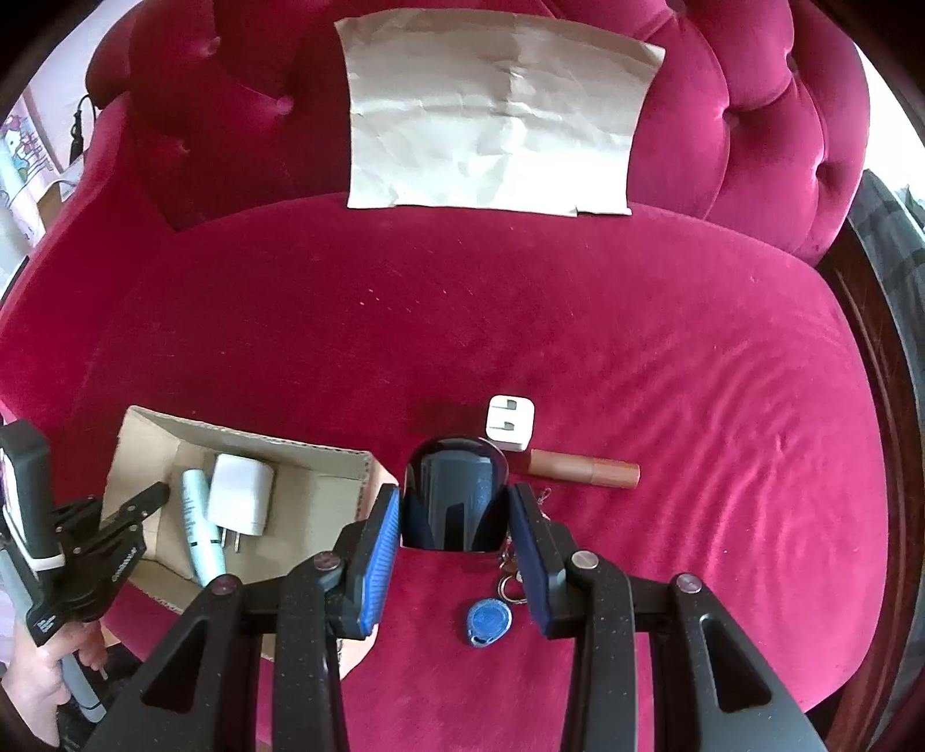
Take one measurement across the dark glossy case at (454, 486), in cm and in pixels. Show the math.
Real size ≈ 3.8 cm
Edge pixels: (454, 437), (454, 552)
Apparent size = 552 - 437 = 115 px
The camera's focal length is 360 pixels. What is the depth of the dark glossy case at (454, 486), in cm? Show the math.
Depth = focal length * real size / apparent size = 360 * 3.8 / 115 = 11.9 cm
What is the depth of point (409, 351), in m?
0.258
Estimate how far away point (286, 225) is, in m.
0.339
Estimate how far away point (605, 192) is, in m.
0.309
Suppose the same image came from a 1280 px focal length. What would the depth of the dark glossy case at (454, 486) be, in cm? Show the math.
Depth = focal length * real size / apparent size = 1280 * 3.8 / 115 = 42.3 cm
